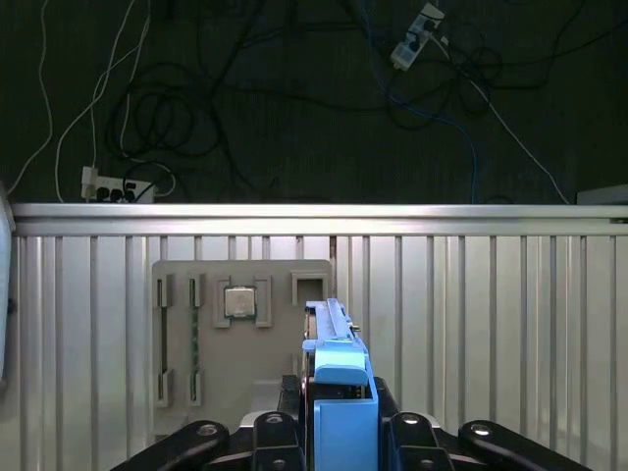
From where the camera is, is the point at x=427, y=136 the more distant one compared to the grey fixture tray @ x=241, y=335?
yes
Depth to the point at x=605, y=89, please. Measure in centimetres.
Close to 135.1 cm.
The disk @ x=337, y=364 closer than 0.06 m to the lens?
no
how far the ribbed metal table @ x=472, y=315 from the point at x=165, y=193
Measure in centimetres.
Around 107.7 cm.
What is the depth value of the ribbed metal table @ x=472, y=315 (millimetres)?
478 mm or so.
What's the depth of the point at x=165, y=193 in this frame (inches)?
Around 50.1 in.
